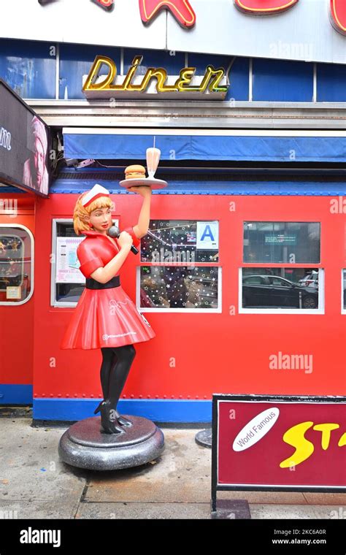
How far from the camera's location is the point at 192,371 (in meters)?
4.73

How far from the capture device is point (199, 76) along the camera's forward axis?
16.4ft

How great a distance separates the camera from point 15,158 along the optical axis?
3645 millimetres

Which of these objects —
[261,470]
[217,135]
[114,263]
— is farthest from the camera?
[217,135]

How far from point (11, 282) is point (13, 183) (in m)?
2.00

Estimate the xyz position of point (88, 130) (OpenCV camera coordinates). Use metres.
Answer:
(-0.96, -1.68, 4.63)

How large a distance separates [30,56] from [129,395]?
4428 millimetres

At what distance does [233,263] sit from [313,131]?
5.82 ft

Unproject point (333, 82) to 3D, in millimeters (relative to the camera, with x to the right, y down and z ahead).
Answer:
(2040, -2477, 5176)

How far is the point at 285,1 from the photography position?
4.99m

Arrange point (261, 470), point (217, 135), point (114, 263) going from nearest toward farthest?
point (261, 470) → point (114, 263) → point (217, 135)

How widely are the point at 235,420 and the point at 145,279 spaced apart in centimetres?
225

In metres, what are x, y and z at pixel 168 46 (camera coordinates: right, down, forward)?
(-0.06, -2.83, 4.97)

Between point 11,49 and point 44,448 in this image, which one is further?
point 11,49

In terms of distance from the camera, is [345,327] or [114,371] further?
[345,327]

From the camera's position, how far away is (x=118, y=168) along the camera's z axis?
16.3 ft

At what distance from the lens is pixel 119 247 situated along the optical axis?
392 centimetres

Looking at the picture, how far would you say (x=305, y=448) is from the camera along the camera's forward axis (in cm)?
300

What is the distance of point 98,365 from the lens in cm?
474

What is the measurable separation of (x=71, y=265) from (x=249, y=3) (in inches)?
153

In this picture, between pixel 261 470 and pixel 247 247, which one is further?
pixel 247 247

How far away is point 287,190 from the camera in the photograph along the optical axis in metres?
4.76

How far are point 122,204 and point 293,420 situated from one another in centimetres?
299
